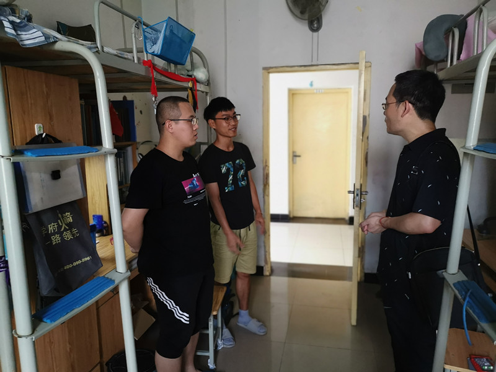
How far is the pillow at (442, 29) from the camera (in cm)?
284.6
